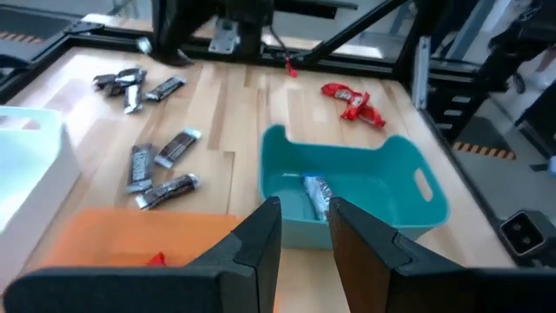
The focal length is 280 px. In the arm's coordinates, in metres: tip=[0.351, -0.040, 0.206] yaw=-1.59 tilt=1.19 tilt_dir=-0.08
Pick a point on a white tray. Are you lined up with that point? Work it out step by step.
White tray: pixel (28, 203)
Where the gripper would land if lowered straight down: below the image
Error right in the image: about -0.231 m
Error up in the image: about 0.101 m
Image right, in the arm's axes = (cos(yaw), sin(yaw)) = (cos(-1.59), sin(-1.59)) = (-0.019, -1.000)
Image up, in the arm's axes = (-sin(yaw), cos(yaw)) = (1.000, -0.019)
Move = error right * image right + error up * image up = -0.231 * (-0.019, -1.000) + 0.101 * (1.000, -0.019) = (0.105, 0.229) m
Goal = tip + move = (0.351, -0.040) + (0.105, 0.229) = (0.456, 0.189) m
Length of the move = sqrt(0.105^2 + 0.229^2) = 0.252 m
Lined up (within 0.02 m)? 0.252 >= 0.02, so no
